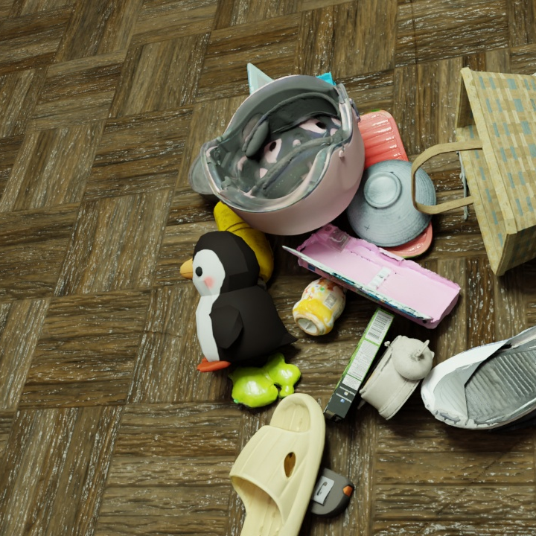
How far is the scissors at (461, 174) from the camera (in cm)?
104.5
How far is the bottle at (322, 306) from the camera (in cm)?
98.4
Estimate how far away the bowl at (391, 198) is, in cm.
98.1
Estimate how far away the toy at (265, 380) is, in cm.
96.3
